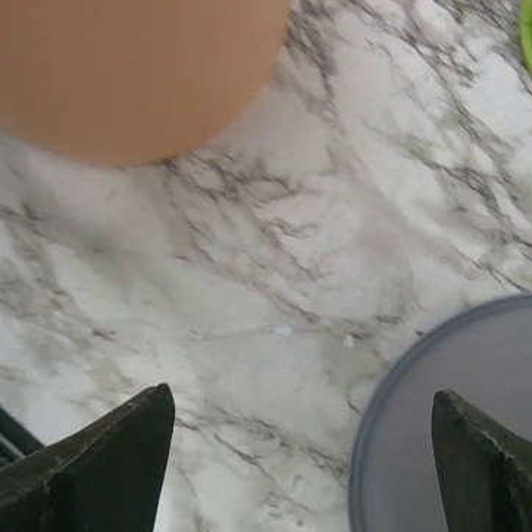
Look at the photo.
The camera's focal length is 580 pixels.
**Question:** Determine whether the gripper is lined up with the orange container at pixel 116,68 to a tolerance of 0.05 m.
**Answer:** no

